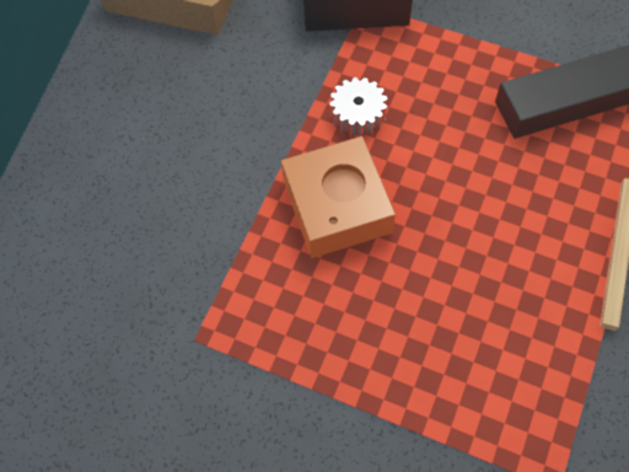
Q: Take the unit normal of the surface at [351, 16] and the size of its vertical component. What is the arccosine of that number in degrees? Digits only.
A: 90
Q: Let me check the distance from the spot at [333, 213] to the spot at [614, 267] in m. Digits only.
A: 0.219
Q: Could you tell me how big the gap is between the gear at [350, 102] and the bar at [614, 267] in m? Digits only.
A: 0.201
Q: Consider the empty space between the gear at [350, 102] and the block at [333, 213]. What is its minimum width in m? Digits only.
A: 0.019
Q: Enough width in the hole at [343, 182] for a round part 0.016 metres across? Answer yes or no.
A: yes
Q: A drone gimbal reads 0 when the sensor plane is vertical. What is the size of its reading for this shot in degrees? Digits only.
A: 65
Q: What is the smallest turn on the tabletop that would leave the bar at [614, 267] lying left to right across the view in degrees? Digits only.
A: 74
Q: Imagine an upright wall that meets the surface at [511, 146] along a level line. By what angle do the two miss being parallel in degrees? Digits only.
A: 90
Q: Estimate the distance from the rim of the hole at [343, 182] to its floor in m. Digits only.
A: 0.009
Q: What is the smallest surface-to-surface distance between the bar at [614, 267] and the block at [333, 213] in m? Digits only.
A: 0.168
